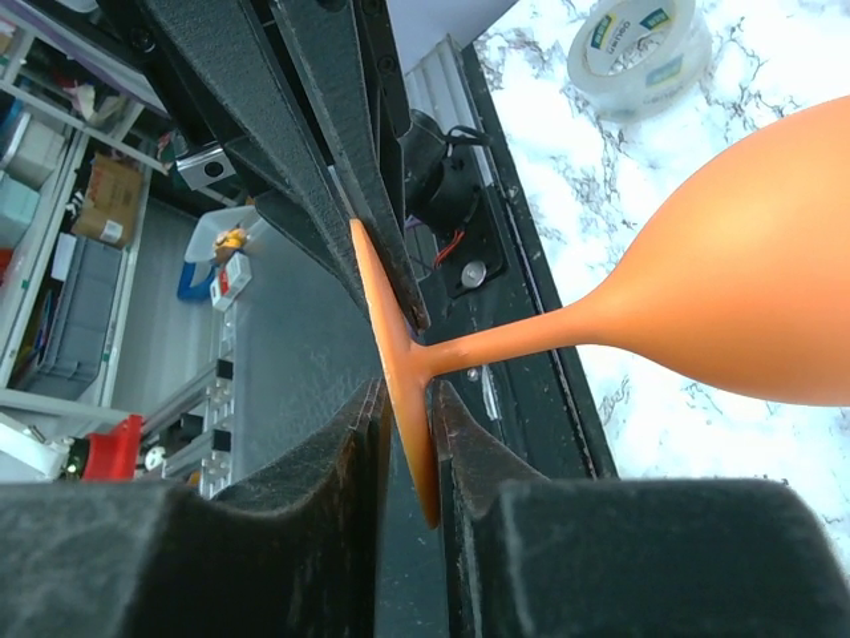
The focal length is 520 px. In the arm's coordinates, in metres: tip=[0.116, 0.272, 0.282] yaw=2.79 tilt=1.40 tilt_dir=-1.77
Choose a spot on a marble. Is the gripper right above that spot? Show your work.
Marble: at (594, 176)
Spot straight below the gripper: (695, 496)
Error right in the picture ≈ -0.021 m
Error up in the picture ≈ 0.278 m
Picture right, in the arm's axes = (cos(yaw), sin(yaw)) = (cos(2.79), sin(2.79)) = (-0.939, 0.344)
Picture up, in the arm's axes = (-sin(yaw), cos(yaw)) = (-0.344, -0.939)
Move = error right · picture right + error up · picture up = -0.021 · (-0.939, 0.344) + 0.278 · (-0.344, -0.939) = (-0.076, -0.268) m
Target = tip + move = (0.116, 0.272) + (-0.076, -0.268) = (0.040, 0.004) m
Distance to move = √((-0.076)² + (-0.268)²) = 0.279 m
Lined up (within 0.02 m)? 0.279 ≥ 0.02, so no
